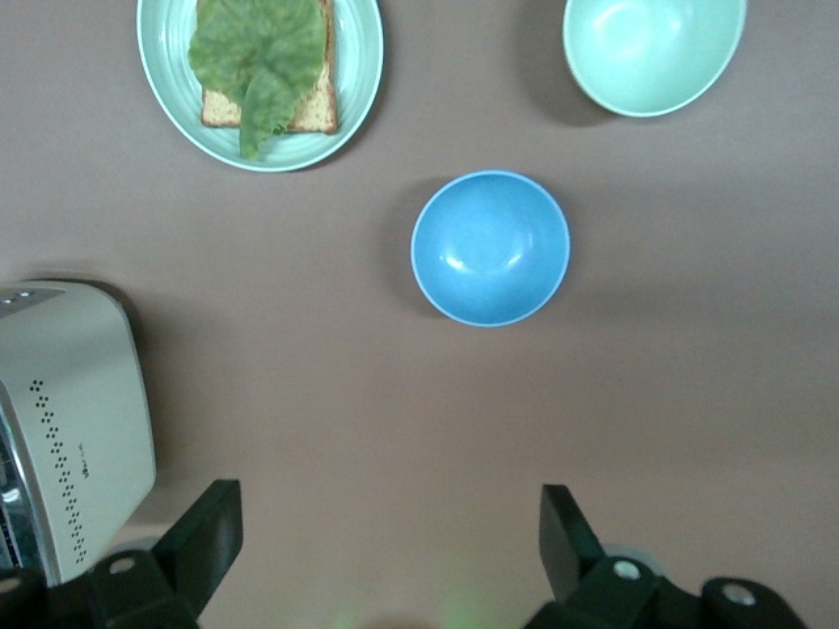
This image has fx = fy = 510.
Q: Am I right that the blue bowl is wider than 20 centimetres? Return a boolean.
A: false
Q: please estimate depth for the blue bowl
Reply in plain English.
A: The z-distance from the camera to the blue bowl is 47.5 centimetres.
